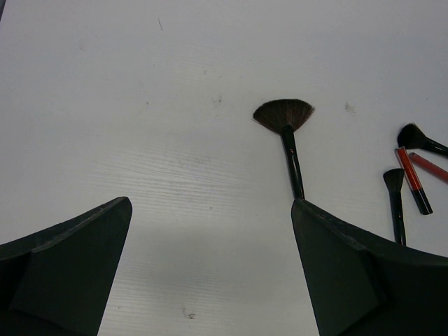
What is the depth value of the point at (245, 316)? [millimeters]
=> 332 mm
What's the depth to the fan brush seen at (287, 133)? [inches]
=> 14.4 in
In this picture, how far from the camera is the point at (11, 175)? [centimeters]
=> 31.2 cm
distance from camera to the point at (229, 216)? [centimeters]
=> 34.6 cm
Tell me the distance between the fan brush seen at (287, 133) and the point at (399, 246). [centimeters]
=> 29.6 cm
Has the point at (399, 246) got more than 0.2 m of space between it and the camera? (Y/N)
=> N
